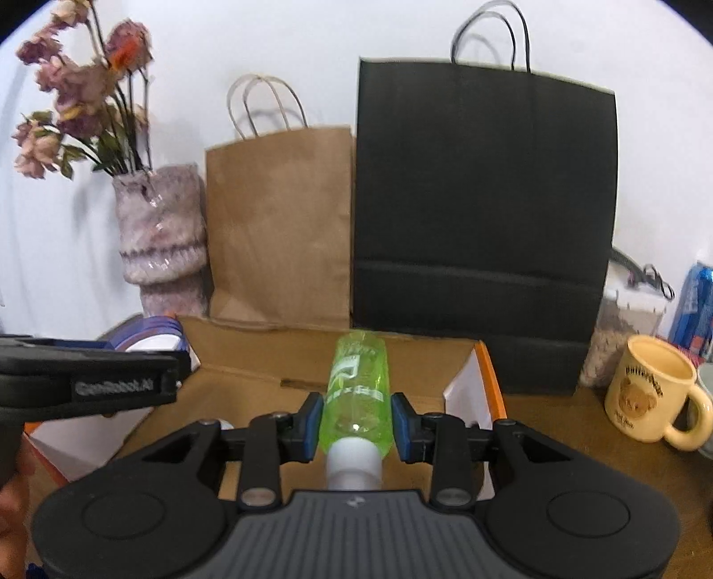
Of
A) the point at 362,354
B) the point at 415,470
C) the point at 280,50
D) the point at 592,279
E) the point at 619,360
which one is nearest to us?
the point at 362,354

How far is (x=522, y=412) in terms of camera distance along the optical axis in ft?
0.965

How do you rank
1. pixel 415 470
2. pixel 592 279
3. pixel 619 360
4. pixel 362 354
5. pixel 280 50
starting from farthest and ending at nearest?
pixel 280 50 → pixel 619 360 → pixel 592 279 → pixel 415 470 → pixel 362 354

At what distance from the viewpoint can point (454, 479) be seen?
0.062 meters

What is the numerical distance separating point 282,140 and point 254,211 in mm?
90

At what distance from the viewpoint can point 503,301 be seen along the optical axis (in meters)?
0.292

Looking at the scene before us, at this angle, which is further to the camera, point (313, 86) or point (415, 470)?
point (313, 86)

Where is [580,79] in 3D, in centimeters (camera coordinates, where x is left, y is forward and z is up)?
(-28.2, 25.9, 30.6)

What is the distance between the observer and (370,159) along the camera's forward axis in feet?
0.887

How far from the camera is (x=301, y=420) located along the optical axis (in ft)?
0.337

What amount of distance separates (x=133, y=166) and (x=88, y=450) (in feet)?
1.132

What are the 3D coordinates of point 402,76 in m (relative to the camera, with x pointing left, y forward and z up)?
(-0.040, 0.234, 0.218)

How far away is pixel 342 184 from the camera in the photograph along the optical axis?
1.103ft

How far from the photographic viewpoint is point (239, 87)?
35.1 centimetres

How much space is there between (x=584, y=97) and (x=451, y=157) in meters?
0.153

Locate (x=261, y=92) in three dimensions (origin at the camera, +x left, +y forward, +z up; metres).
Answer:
(0.129, 0.351, 0.306)

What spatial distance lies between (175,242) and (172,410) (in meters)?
0.206

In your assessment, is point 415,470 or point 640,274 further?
point 640,274

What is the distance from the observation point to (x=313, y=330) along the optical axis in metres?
0.309

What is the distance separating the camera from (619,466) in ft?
0.682

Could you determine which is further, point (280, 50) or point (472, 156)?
point (280, 50)

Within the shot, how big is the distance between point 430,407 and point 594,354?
7.97 inches

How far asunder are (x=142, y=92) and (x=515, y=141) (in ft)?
1.857
